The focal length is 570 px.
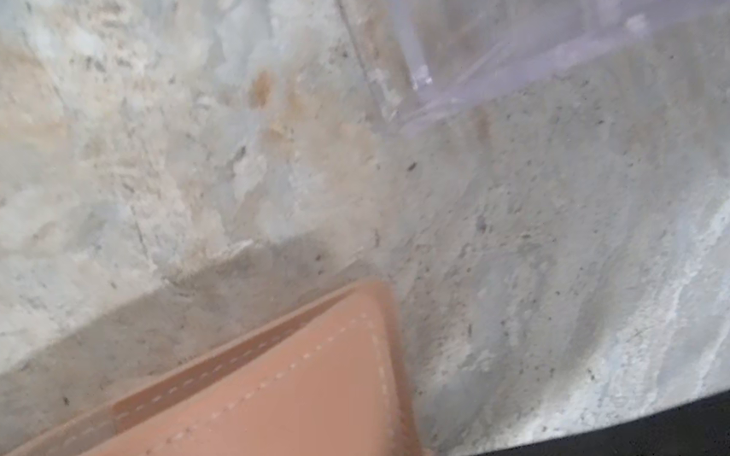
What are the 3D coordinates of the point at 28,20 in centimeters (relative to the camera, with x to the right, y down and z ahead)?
(-4.4, -2.6, 7.4)

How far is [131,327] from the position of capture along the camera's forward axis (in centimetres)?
8.2

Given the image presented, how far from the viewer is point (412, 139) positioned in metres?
0.121

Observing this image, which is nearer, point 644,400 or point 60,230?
point 60,230

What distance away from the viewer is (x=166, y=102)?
0.087 metres

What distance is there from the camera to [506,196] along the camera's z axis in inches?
5.55

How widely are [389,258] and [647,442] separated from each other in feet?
0.166

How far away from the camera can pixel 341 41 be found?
108mm

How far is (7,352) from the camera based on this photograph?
0.227 ft

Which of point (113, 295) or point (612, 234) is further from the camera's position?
point (612, 234)

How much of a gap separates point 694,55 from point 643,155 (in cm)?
3.1

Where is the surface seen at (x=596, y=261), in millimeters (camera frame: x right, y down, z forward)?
(56, 10, 167)

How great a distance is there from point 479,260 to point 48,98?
0.093 meters

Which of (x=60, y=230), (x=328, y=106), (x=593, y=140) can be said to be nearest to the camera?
(x=60, y=230)

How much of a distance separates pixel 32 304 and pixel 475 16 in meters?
0.097

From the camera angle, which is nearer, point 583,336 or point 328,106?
point 328,106

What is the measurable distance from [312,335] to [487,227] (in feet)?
0.177

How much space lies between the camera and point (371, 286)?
0.114 m

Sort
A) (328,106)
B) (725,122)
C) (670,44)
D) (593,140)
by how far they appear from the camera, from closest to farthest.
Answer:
(328,106)
(593,140)
(670,44)
(725,122)

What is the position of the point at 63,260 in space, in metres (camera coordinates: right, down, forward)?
(-0.043, 0.004, 0.075)

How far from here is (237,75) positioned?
0.095 m

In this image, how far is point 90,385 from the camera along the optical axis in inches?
3.02
